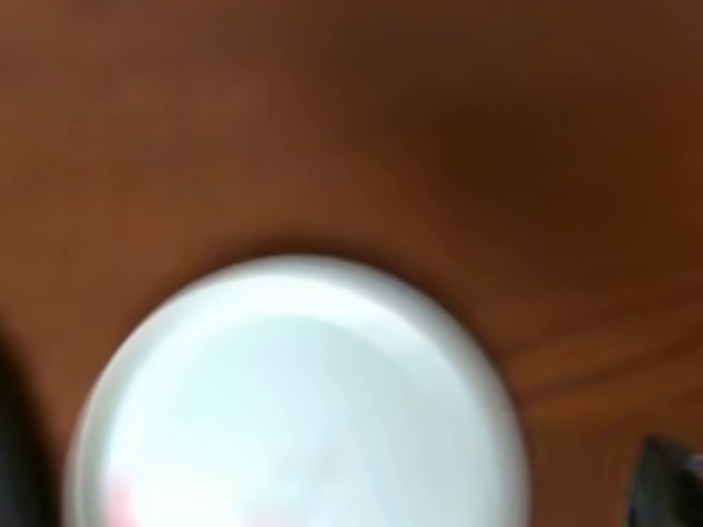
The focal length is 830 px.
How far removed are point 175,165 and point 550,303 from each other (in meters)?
0.20

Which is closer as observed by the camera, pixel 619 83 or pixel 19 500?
pixel 19 500

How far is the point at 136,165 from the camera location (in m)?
0.42

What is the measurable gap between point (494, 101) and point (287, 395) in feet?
0.61

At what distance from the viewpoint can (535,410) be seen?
398 mm

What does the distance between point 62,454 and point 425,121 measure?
0.24 meters

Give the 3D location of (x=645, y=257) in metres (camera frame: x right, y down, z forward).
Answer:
(0.138, -0.004, 0.421)

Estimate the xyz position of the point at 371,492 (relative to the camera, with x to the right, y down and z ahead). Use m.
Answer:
(0.007, 0.100, 0.375)

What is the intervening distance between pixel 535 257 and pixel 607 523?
0.12 m

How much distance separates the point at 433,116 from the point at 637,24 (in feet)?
0.40

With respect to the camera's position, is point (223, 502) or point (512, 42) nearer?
point (223, 502)

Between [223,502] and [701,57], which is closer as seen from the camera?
[223,502]

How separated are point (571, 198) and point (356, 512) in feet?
0.61

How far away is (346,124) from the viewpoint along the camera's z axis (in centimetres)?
43.5

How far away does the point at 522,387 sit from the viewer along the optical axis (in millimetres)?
400

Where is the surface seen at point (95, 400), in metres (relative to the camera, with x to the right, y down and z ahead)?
(-0.116, 0.062, 0.366)

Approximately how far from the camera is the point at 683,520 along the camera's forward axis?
9.2 centimetres

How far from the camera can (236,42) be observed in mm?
446

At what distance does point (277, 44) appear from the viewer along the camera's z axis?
0.45 metres

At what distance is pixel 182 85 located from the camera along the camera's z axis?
438 mm

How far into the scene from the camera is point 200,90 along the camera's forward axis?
43.8cm
